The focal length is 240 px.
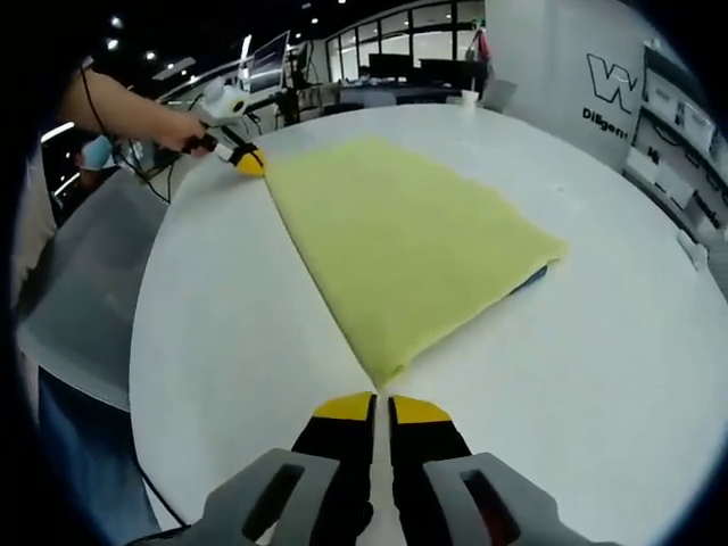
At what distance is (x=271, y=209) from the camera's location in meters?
0.26

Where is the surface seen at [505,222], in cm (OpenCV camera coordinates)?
(12.8, -6.2, 21.2)

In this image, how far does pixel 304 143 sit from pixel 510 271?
0.47 meters

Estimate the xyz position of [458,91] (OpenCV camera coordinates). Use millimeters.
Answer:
(837, -1989, 1784)

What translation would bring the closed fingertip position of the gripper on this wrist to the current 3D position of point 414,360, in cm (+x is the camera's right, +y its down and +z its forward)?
(1.0, -1.1, 0.8)

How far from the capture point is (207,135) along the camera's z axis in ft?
0.86

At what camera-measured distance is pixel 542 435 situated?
95 mm

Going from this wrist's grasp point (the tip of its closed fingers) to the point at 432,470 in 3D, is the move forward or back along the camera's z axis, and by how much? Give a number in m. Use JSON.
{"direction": "back", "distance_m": 0.076}

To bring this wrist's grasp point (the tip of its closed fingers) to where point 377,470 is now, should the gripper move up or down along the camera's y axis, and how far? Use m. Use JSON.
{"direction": "down", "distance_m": 0.039}

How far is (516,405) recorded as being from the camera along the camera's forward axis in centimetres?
11.0

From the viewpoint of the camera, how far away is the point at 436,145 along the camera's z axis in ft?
1.23

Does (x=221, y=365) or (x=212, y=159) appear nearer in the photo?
(x=221, y=365)

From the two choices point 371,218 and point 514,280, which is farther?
point 371,218

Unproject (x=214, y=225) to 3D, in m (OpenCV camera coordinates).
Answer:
(-0.210, -0.075, 0.252)

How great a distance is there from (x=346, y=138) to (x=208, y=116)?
27.8 centimetres

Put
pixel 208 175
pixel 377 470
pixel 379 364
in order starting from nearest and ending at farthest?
pixel 377 470, pixel 379 364, pixel 208 175

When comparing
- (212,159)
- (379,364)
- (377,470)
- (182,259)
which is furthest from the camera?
(212,159)

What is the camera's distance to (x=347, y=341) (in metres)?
0.15

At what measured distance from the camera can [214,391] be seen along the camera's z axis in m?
0.12

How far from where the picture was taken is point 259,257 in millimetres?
202

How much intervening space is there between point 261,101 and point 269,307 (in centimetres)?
77.8

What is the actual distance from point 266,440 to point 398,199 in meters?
0.24

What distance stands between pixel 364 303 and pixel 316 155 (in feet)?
1.06

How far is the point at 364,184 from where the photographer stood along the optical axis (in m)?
0.27

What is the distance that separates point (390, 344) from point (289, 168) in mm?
329

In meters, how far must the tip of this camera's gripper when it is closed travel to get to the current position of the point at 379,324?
0.04

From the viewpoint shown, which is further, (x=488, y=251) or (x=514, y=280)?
(x=488, y=251)
